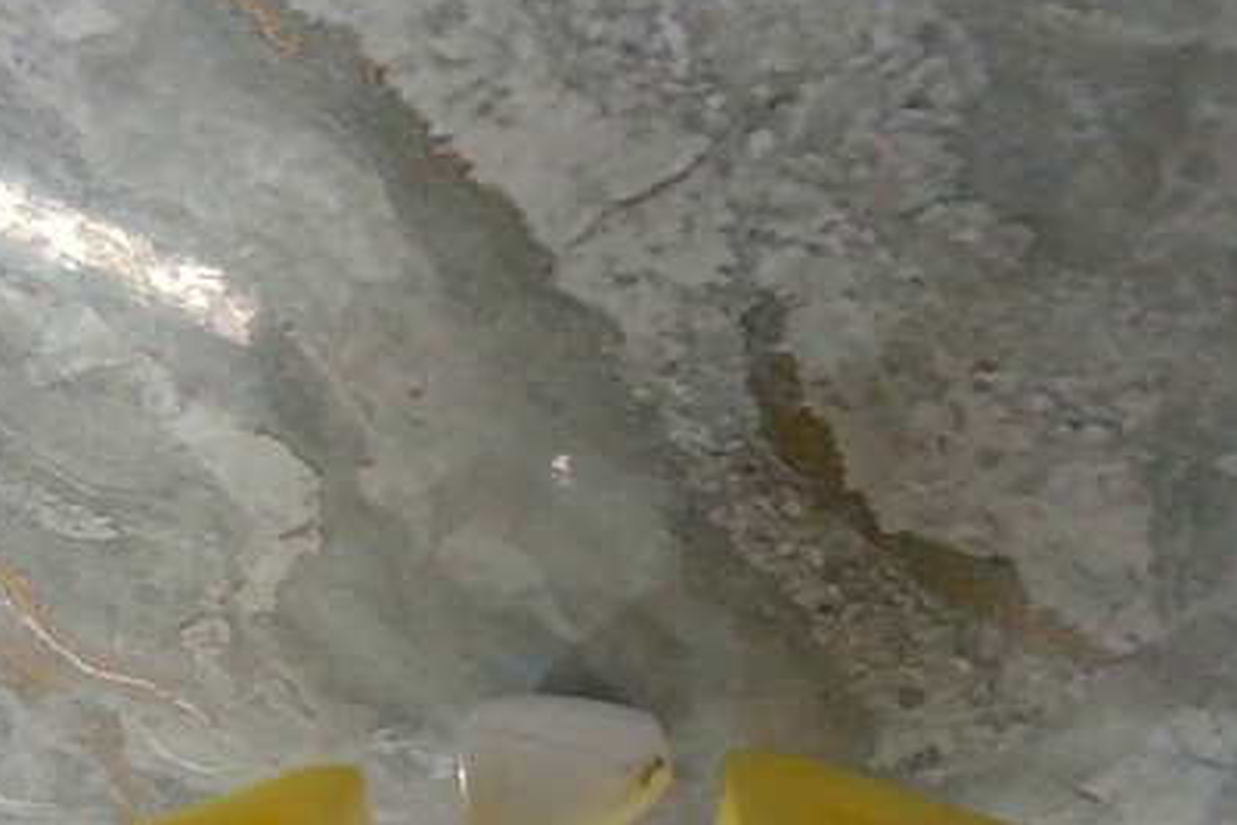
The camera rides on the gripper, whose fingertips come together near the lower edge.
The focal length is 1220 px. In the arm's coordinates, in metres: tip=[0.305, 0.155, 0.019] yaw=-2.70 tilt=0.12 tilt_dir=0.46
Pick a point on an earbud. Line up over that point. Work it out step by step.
Earbud: at (559, 773)
Spot straight below the gripper: (544, 816)
Error right in the picture ≈ 0.001 m
Error up in the picture ≈ 0.005 m
Picture right, in the arm's axes = (cos(yaw), sin(yaw)) = (cos(-2.70), sin(-2.70)) = (-0.904, -0.427)
Picture up, in the arm's axes = (-sin(yaw), cos(yaw)) = (0.427, -0.904)
Move = error right × picture right + error up × picture up = 0.001 × (-0.904, -0.427) + 0.005 × (0.427, -0.904) = (0.001, -0.005) m
Goal = tip + move = (0.305, 0.155) + (0.001, -0.005) = (0.306, 0.150) m
Distance to move = √(0.001² + (-0.005)²) = 0.005 m
Lined up already (within 0.02 m)? 0.005 < 0.02, so yes
